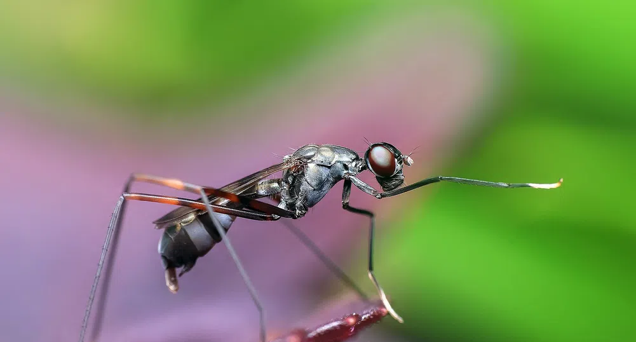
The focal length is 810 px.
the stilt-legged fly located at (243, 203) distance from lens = 0.03 metres.
